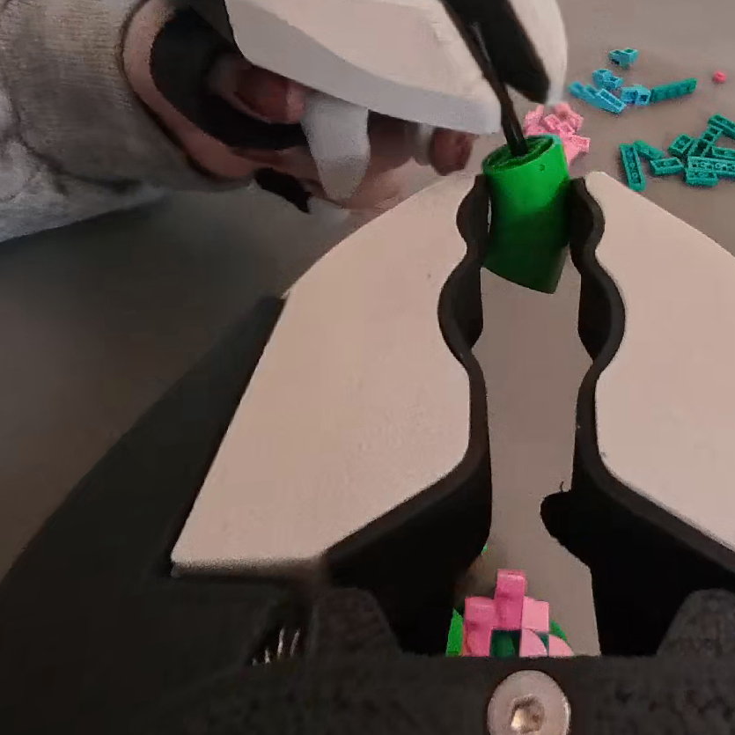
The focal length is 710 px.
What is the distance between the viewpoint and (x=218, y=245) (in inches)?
11.97

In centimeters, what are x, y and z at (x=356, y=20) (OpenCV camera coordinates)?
(-0.2, -5.8, 11.4)

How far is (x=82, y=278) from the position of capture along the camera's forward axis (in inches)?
11.67

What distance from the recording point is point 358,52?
0.11 meters

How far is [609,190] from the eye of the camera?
0.11m

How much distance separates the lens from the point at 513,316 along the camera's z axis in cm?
27.8

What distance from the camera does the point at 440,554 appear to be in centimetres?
7.7

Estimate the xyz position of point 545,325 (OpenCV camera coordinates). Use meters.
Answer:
(0.071, -0.017, 0.275)

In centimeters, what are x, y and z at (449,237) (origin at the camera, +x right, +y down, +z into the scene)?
(1.3, -2.0, 10.5)

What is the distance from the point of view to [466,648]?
204mm

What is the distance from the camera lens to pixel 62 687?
6.8 centimetres

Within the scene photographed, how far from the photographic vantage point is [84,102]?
0.794 ft
